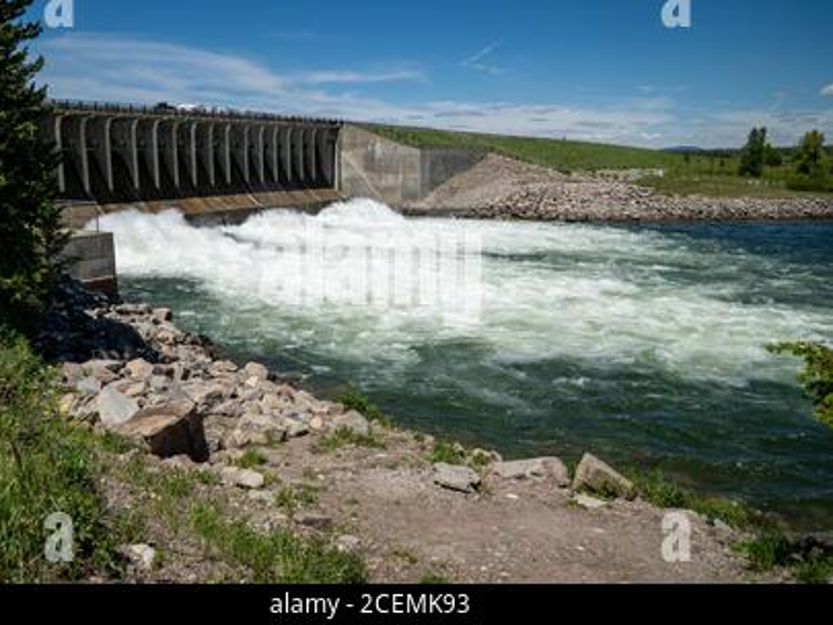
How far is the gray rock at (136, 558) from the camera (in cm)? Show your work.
Opposite edges: (119, 551), (156, 551)
Actual span: about 31.6 cm
Span in the image = 156 - 119 = 37 px
Focal length: about 750 px
Distance = focal length * actual span / span in the image = 750 * 31.6 / 37 = 640.5 cm
